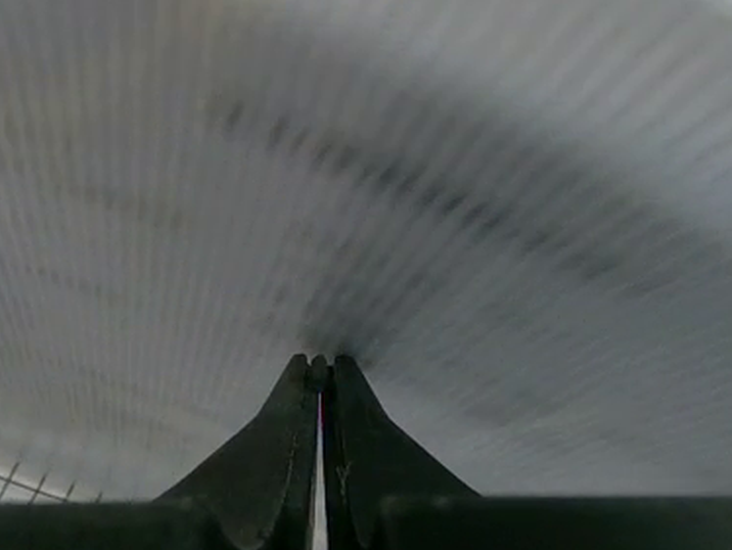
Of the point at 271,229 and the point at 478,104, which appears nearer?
the point at 478,104

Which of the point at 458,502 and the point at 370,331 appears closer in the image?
the point at 458,502

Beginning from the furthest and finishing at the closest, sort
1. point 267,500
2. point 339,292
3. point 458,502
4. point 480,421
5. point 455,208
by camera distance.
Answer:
point 480,421 → point 339,292 → point 455,208 → point 267,500 → point 458,502

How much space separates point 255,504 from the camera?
0.260 ft

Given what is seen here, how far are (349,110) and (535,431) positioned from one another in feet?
0.30

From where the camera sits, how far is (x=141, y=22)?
0.297ft

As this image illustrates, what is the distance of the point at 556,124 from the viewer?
0.09 m

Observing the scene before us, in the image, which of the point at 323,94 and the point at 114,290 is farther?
the point at 114,290

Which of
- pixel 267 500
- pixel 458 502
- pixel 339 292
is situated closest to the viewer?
pixel 458 502

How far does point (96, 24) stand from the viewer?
0.304 feet

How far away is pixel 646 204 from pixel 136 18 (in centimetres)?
6.7

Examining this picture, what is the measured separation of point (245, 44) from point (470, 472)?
0.435ft

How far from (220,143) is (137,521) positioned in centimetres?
7.8

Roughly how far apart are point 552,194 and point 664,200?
0.01 metres

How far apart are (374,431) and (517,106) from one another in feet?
0.15

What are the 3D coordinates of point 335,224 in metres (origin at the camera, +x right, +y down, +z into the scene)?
(-0.005, -0.008, 0.116)

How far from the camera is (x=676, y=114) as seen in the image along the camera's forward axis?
86 mm

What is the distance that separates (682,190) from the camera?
0.10 m

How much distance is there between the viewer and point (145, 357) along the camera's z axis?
0.17m

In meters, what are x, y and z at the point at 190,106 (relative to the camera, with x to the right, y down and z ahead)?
(-0.024, -0.023, 0.101)

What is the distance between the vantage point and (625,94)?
85 millimetres

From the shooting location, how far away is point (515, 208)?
104 millimetres

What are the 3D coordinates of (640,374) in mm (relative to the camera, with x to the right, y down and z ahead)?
(46, 17, 133)
